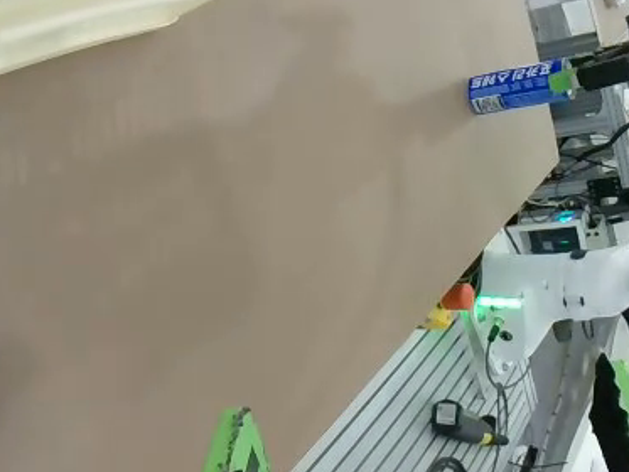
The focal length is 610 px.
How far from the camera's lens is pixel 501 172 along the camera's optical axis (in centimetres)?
81.5

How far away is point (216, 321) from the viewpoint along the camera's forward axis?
16.29 inches

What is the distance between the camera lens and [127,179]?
1.200 ft

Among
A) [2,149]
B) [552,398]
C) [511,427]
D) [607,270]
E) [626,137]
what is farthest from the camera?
[552,398]

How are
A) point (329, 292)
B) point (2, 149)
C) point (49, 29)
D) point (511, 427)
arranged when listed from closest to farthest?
point (49, 29) < point (2, 149) < point (329, 292) < point (511, 427)

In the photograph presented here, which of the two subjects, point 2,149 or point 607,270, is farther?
point 607,270

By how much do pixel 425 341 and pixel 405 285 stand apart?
30.2 cm

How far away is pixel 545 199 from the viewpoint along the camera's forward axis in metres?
2.769

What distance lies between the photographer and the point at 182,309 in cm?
39.1

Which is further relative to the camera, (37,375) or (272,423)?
(272,423)

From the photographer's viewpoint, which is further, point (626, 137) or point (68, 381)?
point (626, 137)

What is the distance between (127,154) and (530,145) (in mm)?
711

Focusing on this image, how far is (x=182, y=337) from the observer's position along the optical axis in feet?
1.278

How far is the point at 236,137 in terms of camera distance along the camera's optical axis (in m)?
0.442

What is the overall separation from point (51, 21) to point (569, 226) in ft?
9.268

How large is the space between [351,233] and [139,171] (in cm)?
22.0

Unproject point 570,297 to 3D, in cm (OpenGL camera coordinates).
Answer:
(39.9, -9.6, -89.6)

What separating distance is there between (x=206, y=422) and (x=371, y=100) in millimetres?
339

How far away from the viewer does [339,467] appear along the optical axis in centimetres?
72.0

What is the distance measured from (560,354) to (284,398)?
3.500m

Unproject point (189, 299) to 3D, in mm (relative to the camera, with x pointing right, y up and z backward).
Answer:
(-83, -41, -397)

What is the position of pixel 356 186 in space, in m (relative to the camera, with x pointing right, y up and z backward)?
(0.038, 0.045, -0.549)

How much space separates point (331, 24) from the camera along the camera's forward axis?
53.9 centimetres
